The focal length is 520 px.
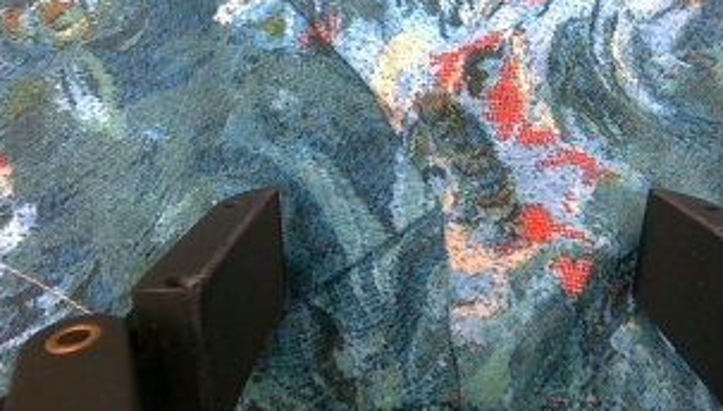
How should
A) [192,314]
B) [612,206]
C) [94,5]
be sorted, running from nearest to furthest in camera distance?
[192,314]
[612,206]
[94,5]

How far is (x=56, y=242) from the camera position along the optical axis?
0.106 meters

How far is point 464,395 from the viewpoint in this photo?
9.4 centimetres

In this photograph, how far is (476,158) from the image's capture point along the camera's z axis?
0.103m

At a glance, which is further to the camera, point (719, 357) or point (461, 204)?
point (461, 204)

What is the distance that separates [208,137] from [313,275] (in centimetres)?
3.7

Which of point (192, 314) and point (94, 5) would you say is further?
point (94, 5)

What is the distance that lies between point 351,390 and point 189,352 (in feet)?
0.119

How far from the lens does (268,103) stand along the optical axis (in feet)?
0.362

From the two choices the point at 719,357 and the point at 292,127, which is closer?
the point at 719,357

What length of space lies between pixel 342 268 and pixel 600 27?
0.250ft

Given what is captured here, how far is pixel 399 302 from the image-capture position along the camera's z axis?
0.097 metres

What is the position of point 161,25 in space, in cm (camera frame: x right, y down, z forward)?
(-4.6, -4.1, 12.2)

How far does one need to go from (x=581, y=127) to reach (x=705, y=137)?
0.027 m

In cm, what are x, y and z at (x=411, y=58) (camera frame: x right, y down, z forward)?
(1.1, -3.1, 10.9)

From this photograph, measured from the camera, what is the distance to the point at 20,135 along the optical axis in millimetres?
116

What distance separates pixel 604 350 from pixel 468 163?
4.3 cm

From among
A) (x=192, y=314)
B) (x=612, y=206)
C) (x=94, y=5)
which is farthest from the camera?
(x=94, y=5)

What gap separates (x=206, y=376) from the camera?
7.1 centimetres

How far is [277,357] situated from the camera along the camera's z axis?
0.099 m

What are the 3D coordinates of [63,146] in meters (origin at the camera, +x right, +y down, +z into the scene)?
(-0.061, -0.012, 0.114)

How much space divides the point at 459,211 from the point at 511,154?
1.6cm

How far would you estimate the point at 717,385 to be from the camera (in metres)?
0.075
